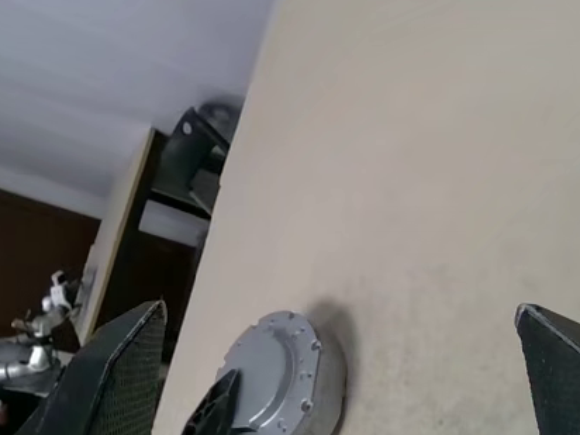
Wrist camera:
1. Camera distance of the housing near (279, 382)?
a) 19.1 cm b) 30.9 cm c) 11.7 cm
b) 30.9 cm
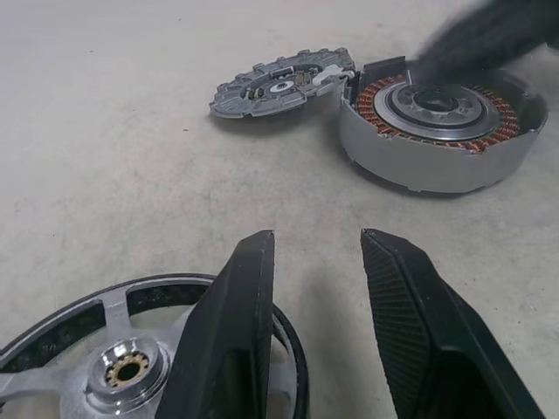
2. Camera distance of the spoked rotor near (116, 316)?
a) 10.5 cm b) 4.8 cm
a) 10.5 cm
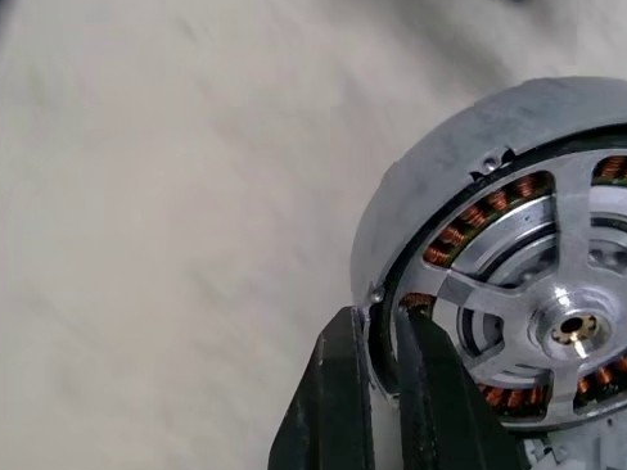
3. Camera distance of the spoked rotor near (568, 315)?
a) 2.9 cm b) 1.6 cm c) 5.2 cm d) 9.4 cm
d) 9.4 cm
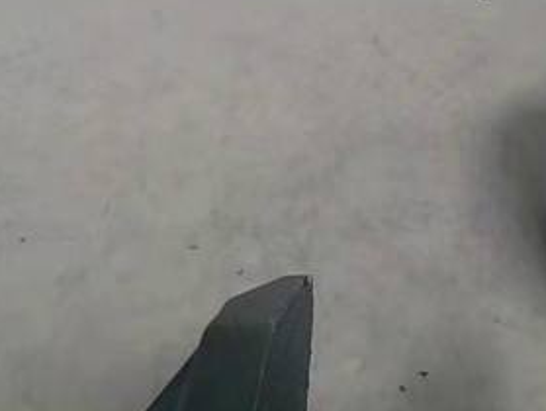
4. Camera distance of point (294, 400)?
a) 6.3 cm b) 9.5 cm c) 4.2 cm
b) 9.5 cm
